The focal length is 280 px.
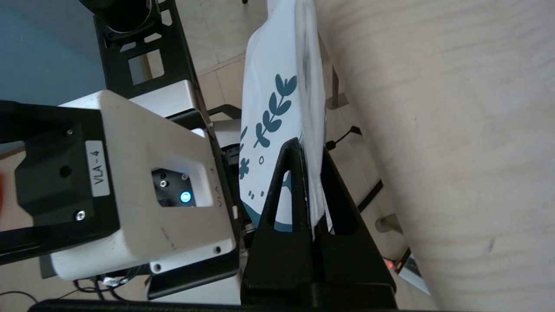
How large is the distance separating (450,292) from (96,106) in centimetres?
29.7

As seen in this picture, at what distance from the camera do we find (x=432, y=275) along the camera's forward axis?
21.2 cm

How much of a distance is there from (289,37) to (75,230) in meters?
0.177

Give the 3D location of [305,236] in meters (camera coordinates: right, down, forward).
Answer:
(0.007, 0.024, 0.083)

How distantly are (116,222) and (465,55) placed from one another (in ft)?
0.993

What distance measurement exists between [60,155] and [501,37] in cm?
35.1

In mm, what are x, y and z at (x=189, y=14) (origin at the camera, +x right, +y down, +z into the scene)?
(-411, -637, 1259)

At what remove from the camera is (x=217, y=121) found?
0.853m

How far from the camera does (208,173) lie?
40.8cm

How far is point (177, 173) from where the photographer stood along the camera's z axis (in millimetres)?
458

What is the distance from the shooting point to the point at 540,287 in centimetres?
19.1

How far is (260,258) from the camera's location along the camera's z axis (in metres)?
0.076

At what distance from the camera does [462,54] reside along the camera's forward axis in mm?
236

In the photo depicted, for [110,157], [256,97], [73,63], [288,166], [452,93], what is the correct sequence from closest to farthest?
[288,166] < [256,97] < [110,157] < [452,93] < [73,63]

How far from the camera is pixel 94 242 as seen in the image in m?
0.191

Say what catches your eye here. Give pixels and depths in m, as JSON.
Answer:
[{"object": "bag", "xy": [278, 78], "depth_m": 0.156}]

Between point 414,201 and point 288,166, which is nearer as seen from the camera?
point 288,166

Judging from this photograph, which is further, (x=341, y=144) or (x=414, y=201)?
(x=341, y=144)
